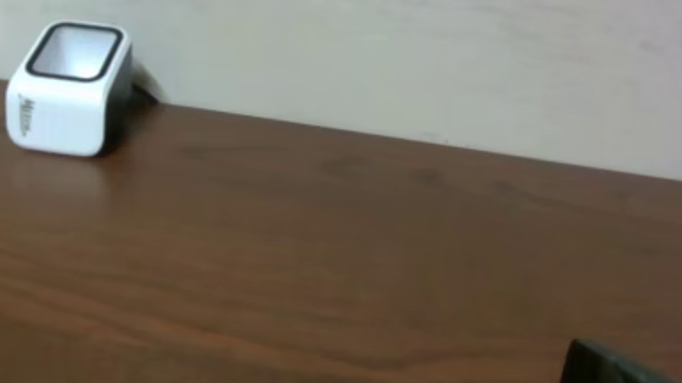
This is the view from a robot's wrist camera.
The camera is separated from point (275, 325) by 348 mm.
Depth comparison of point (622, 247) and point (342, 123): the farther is point (342, 123).
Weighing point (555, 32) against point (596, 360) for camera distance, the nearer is point (596, 360).
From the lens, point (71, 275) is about 349 mm away.
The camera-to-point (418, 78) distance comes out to 602 mm.
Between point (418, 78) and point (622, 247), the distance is 240 mm.
